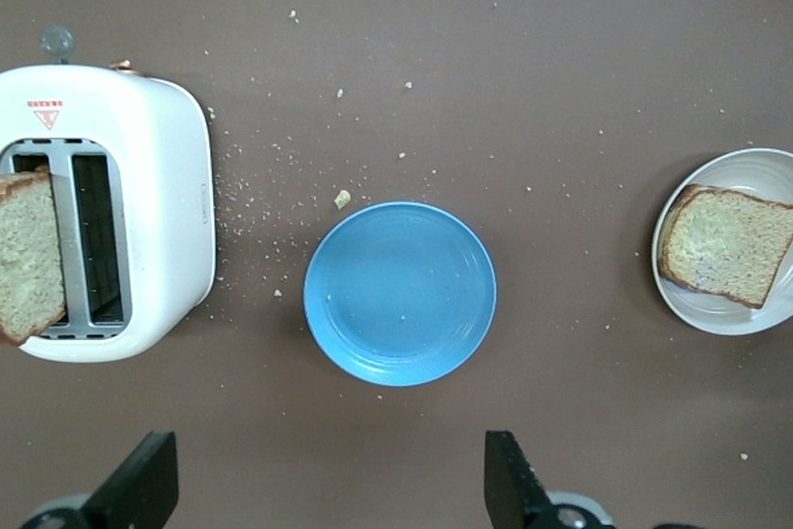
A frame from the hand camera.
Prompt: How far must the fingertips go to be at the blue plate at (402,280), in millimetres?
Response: 392 millimetres.

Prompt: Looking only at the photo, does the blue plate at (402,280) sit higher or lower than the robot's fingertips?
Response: Higher.

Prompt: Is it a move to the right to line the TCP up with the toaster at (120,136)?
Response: No.

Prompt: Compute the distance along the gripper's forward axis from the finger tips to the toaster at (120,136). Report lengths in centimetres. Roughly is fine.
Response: 21 centimetres.

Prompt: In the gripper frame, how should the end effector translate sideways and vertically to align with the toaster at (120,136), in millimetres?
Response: Left 161 millimetres; up 120 millimetres.

